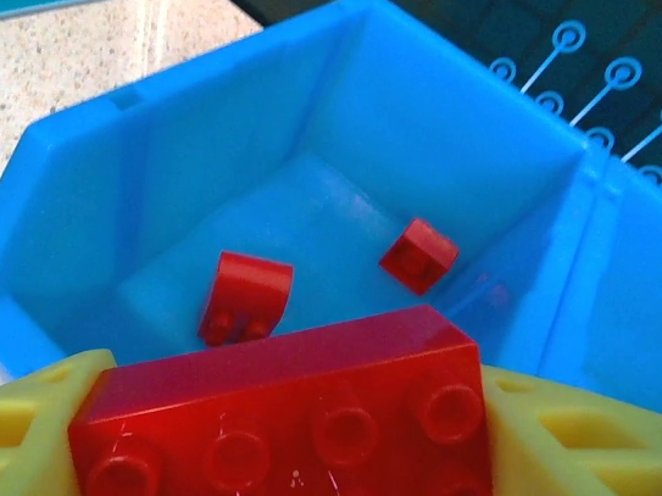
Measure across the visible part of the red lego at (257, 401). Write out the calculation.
Real size ≈ 6.0 cm
Edge pixels: (84, 401), (483, 401)
Apparent size = 483 - 84 = 399 px
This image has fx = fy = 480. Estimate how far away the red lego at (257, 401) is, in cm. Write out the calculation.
Depth = focal length · real size / apparent size = 480 · 6.0 / 399 = 7.2 cm
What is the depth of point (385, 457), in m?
0.070
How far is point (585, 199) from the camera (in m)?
0.201
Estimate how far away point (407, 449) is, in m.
0.070
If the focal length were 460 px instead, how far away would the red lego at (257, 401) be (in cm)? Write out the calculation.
Depth = focal length · real size / apparent size = 460 · 6.0 / 399 = 6.9 cm
